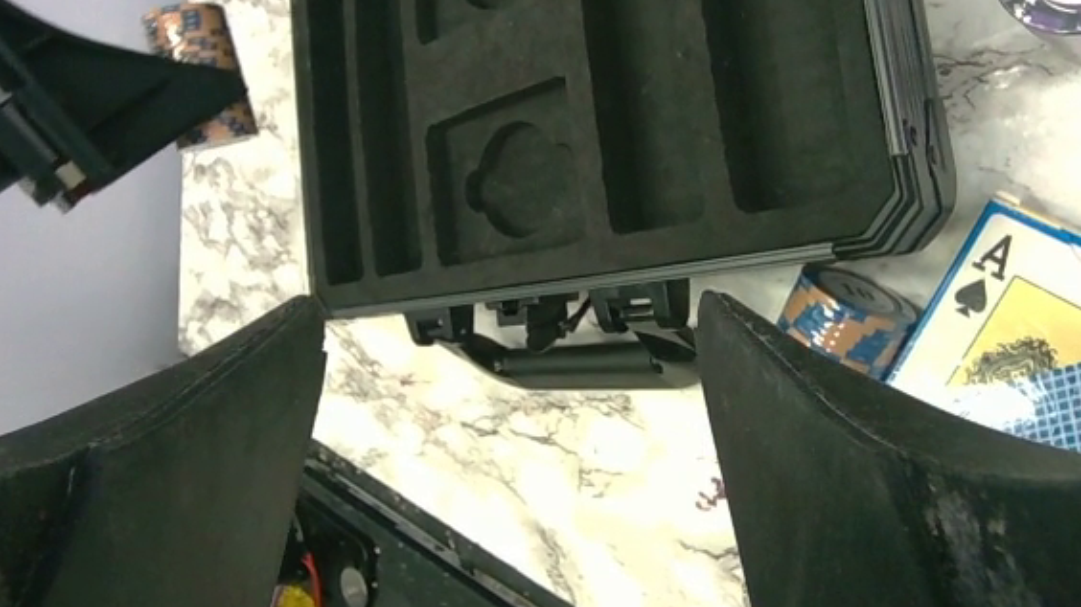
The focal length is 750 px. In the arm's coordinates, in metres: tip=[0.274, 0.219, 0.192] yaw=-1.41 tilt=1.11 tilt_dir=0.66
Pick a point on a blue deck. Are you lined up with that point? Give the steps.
Blue deck: at (1032, 347)
Spot straight below the gripper: (830, 279)
Offset right in the image ≈ 0.058 m
Offset up in the image ≈ -0.019 m
Image right, in the arm's axes = (cos(yaw), sin(yaw)) = (cos(-1.41), sin(-1.41)) = (0.160, -0.987)
Image up, in the arm's axes = (-sin(yaw), cos(yaw)) = (0.987, 0.160)
Move = offset right · image right + offset up · image up = 0.058 · (0.160, -0.987) + (-0.019) · (0.987, 0.160) = (-0.009, -0.060) m
Target = tip + move = (0.274, 0.219) + (-0.009, -0.060) = (0.265, 0.159) m
Distance to move = √((-0.009)² + (-0.060)²) = 0.061 m
Lined up (within 0.02 m)? 0.061 ≥ 0.02, so no
